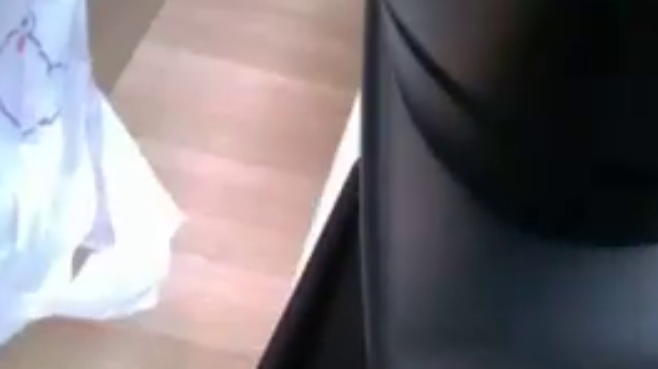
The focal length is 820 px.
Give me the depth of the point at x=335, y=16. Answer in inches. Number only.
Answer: 31.3
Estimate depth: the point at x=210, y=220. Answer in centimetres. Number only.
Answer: 63.0
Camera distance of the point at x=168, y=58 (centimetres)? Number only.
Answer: 73.8
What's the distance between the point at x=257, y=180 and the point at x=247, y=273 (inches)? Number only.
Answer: 3.5
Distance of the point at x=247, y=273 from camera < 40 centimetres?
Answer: No
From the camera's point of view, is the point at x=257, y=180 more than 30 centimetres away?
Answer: Yes
